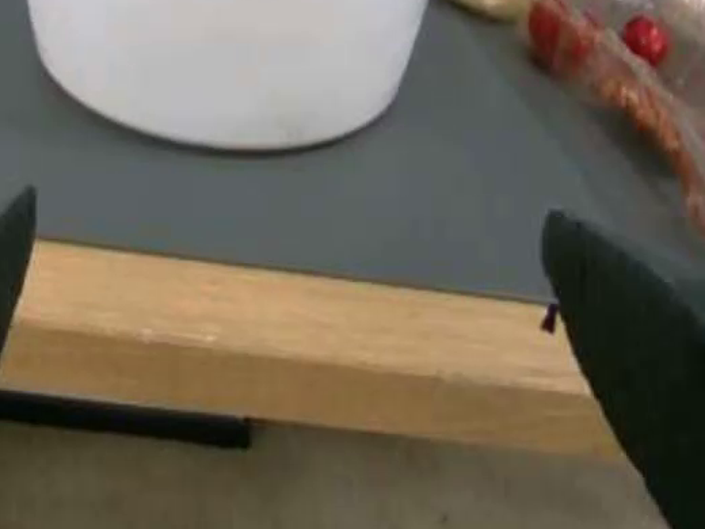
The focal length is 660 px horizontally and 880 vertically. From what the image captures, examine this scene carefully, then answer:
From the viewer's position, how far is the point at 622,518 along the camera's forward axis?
4.266ft

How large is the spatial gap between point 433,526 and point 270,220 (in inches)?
39.65

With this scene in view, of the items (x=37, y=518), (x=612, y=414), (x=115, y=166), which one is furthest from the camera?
(x=37, y=518)

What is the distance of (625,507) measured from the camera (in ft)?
4.320

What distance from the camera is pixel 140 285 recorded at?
0.217m

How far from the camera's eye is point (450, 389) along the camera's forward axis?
0.223 m

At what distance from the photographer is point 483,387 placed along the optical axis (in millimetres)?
224

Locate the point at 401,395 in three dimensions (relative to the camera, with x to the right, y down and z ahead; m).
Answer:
(0.015, 0.032, 0.223)

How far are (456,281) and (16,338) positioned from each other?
0.154 m

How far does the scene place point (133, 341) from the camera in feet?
0.670

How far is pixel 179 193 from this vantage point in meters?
0.252

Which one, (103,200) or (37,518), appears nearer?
(103,200)

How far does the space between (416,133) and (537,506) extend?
1059 millimetres

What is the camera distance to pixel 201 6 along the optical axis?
234 mm

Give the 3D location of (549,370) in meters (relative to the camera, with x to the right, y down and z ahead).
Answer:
(0.063, 0.026, 0.231)

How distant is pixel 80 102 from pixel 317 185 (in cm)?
11.1

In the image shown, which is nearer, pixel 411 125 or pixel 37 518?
pixel 411 125

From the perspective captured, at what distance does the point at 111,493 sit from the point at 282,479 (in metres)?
0.296

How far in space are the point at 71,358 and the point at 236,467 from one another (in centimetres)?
99.7

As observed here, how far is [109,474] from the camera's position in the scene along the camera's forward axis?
3.584ft

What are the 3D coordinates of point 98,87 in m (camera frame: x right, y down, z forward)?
(-0.105, -0.055, 0.259)

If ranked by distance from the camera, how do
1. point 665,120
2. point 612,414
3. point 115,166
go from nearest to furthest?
point 612,414, point 115,166, point 665,120
